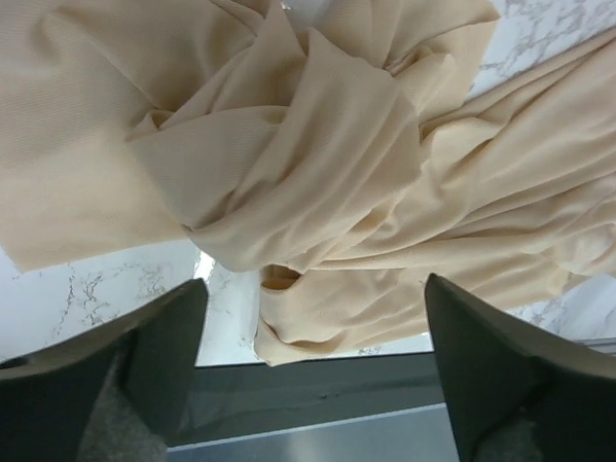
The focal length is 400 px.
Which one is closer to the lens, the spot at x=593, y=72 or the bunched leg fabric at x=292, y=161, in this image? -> The bunched leg fabric at x=292, y=161 is closer.
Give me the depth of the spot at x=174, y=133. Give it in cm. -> Looks like 15.4 cm.
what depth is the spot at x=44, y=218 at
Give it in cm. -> That's 20.0 cm.
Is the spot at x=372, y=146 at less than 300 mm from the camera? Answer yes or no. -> Yes
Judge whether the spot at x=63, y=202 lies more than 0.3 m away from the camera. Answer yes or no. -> No
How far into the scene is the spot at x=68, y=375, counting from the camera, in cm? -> I'd estimate 6.8 cm.
